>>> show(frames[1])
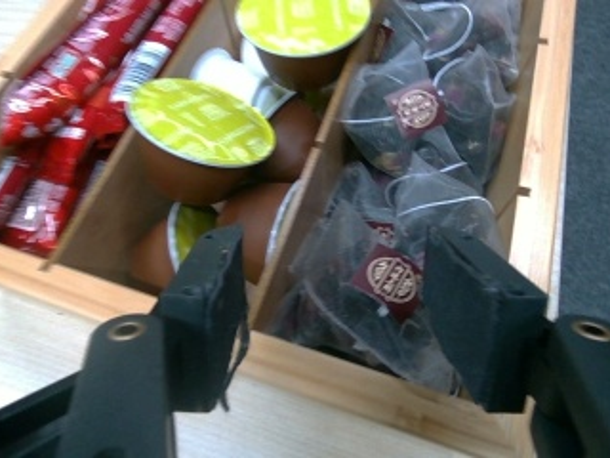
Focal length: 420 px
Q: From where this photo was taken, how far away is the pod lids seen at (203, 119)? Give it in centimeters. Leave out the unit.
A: 14.9
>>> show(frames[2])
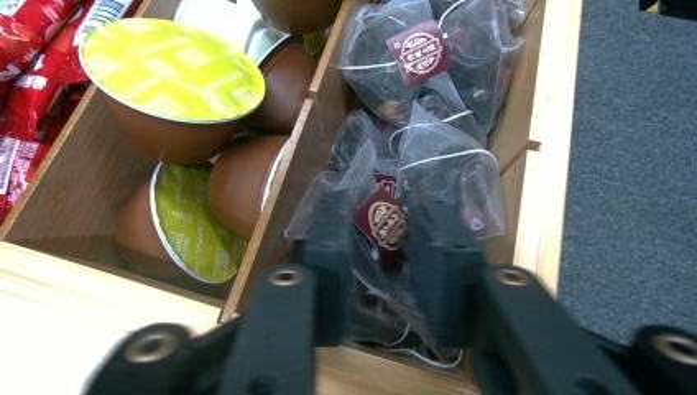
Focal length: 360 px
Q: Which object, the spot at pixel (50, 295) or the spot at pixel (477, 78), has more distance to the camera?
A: spot at pixel (477, 78)
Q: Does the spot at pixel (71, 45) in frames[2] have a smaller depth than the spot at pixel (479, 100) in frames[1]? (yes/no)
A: yes
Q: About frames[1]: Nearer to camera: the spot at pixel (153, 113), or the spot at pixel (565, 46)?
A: spot at pixel (153, 113)
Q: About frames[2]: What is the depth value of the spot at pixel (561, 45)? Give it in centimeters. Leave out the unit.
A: 11.9
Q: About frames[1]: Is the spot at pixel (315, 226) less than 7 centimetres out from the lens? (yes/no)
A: no
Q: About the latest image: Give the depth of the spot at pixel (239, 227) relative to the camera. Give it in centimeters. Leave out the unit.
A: 12.8
